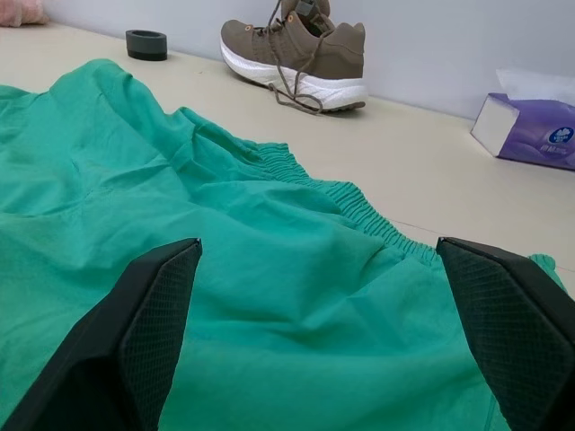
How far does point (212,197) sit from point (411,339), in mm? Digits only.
153
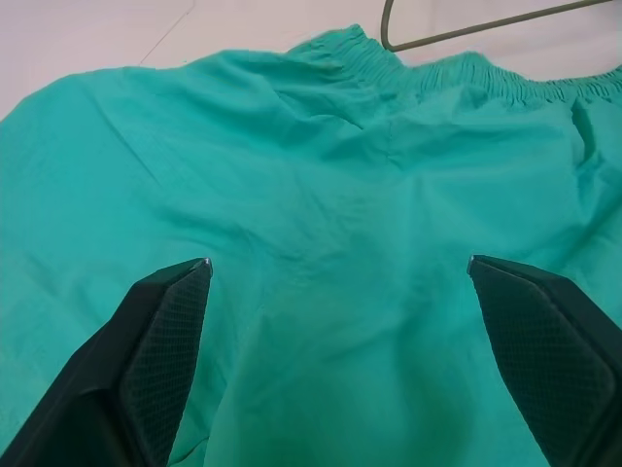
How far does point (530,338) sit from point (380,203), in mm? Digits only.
112
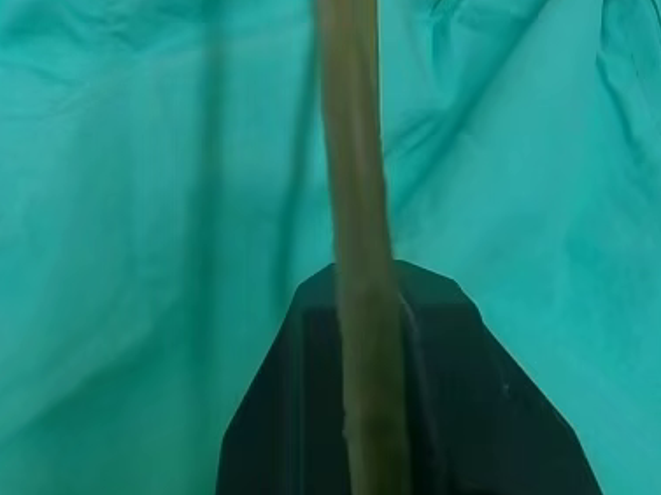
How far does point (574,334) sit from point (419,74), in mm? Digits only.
76
